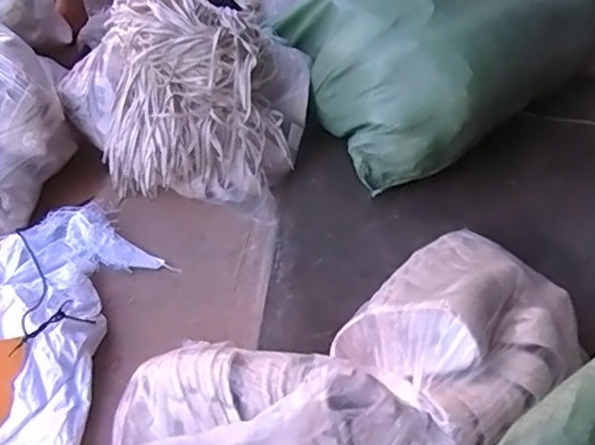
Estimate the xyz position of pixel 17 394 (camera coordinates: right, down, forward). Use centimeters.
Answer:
(-42.7, 26.3, 87.6)

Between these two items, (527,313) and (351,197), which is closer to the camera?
(527,313)

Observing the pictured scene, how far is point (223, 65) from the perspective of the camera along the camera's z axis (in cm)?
123.4

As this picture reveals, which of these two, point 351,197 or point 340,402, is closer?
point 340,402

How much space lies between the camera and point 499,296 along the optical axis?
87.9 centimetres

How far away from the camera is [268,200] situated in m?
1.272

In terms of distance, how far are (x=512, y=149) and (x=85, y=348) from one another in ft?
3.688

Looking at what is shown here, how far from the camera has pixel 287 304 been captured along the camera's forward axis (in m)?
1.094

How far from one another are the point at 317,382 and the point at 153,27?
0.828m

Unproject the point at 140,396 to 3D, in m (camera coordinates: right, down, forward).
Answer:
(-0.225, 0.249, 0.835)

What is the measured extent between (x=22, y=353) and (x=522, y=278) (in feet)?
2.567

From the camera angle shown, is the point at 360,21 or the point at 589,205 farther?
the point at 589,205

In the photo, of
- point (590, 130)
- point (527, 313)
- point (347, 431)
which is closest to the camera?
point (347, 431)

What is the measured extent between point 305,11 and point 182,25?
35.8 cm

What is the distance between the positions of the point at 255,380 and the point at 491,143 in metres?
0.979

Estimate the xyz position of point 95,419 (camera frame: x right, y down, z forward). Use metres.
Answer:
(-0.308, 0.301, 0.886)

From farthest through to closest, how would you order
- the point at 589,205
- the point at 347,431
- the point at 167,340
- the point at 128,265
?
the point at 589,205 > the point at 128,265 > the point at 167,340 > the point at 347,431

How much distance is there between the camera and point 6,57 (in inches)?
47.57

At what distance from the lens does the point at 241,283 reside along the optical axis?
1.123m

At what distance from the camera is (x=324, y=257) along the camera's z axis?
1177mm

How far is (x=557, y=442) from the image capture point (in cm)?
65.9

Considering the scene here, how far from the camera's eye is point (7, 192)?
1150mm

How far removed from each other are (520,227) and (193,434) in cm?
87.9
